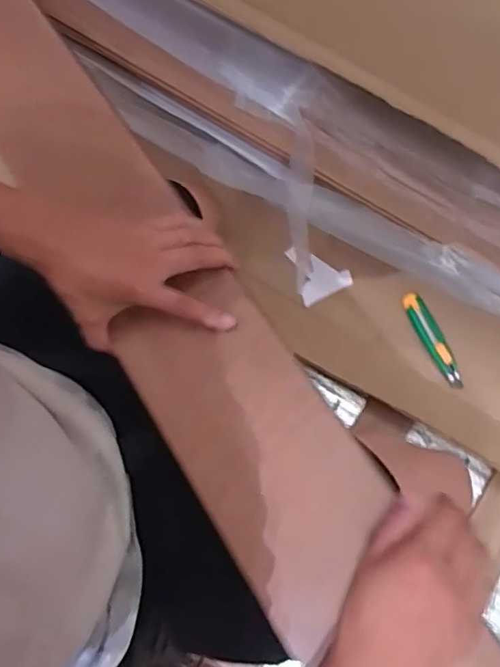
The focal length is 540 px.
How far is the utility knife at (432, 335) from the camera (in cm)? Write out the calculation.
Opposite edges: (407, 293), (460, 388)
True span across the view ≈ 17.8 cm
Apparent span = √((460 − 407)² + (388 − 293)²) = 109 px
Distance = focal length × true span / apparent span = 540 × 17.8 / 109 = 88.2 cm
